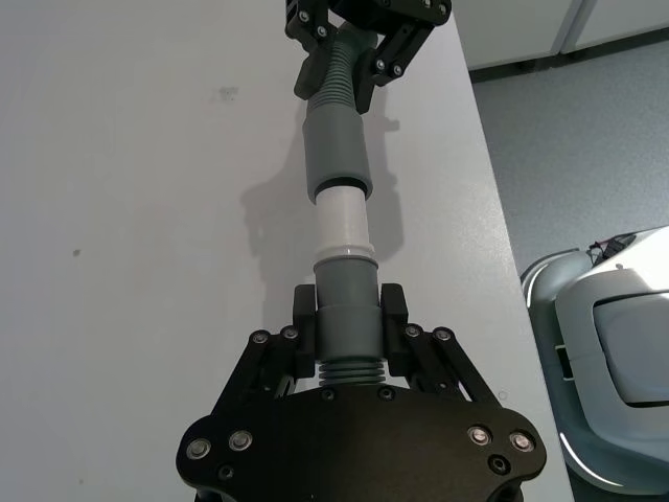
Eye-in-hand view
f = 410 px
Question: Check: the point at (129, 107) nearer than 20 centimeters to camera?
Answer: Nope

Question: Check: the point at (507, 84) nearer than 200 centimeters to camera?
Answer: Yep

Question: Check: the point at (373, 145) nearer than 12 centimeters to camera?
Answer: Nope

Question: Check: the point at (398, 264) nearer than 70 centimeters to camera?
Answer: Yep

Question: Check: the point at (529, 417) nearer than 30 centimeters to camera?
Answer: Yep

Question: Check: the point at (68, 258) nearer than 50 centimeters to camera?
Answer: Yep

